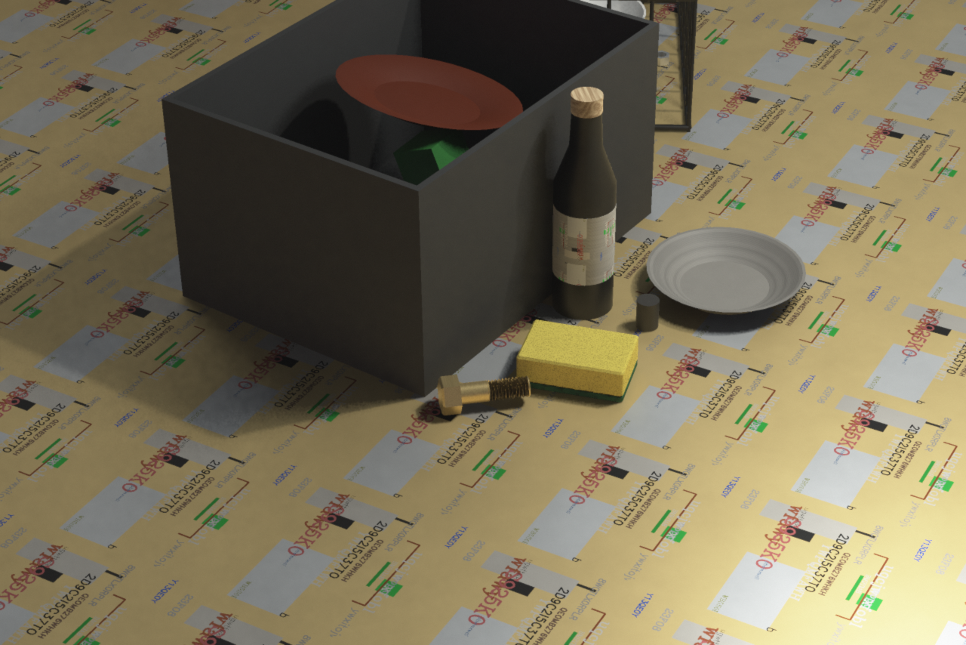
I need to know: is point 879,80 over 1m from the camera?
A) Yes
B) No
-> A
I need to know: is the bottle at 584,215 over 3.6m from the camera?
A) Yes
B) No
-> B
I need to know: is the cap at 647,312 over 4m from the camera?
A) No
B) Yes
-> A
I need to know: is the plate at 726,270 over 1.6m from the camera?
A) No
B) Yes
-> B
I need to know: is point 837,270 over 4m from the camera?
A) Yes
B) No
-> B
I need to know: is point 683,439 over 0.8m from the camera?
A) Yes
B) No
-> A
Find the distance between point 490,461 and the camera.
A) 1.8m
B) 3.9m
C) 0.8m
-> A
